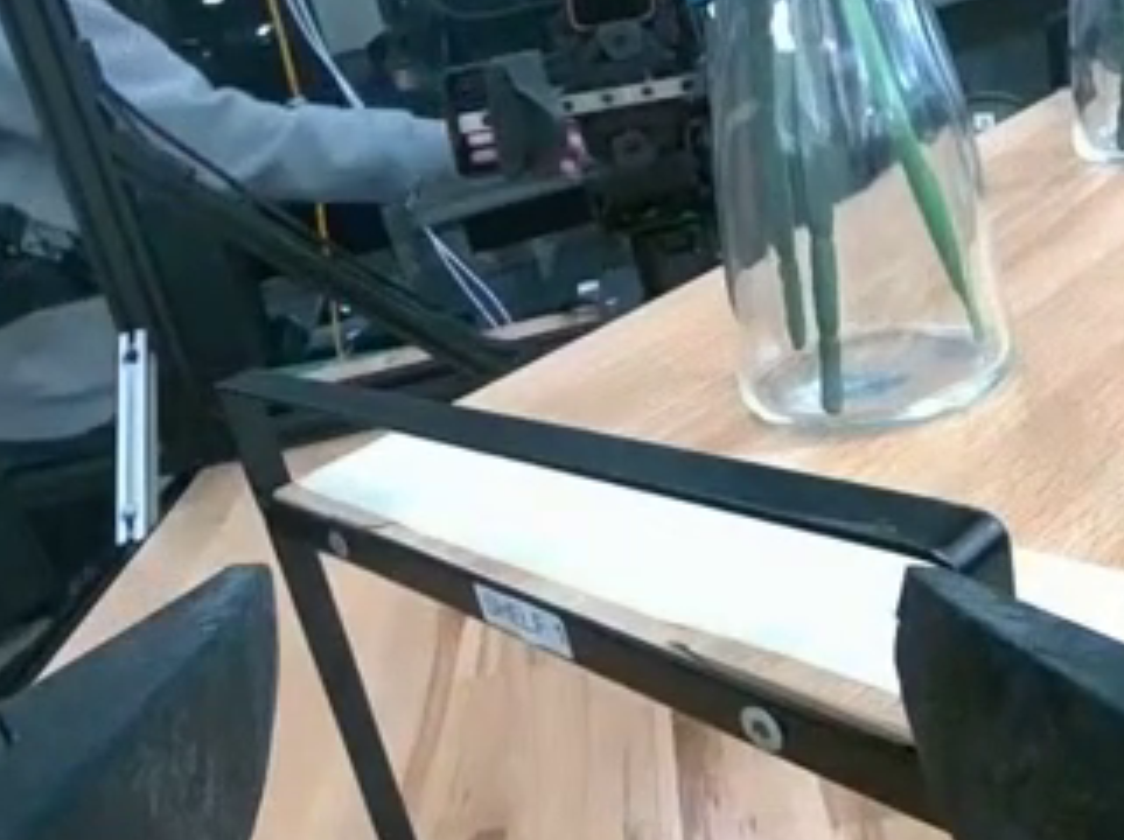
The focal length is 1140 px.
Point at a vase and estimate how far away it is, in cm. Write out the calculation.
Location: (863, 285)
Edge pixels: (713, 113), (956, 82)
Span in the image = √((956 − 713)² + (113 − 82)²) = 245 px
Actual span ≈ 4.9 cm
Distance = focal length × actual span ÷ span in the image = 1140 × 4.9 ÷ 245 = 22.8 cm
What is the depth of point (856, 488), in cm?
14.5
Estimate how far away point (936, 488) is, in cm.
20.4
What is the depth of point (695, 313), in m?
0.341
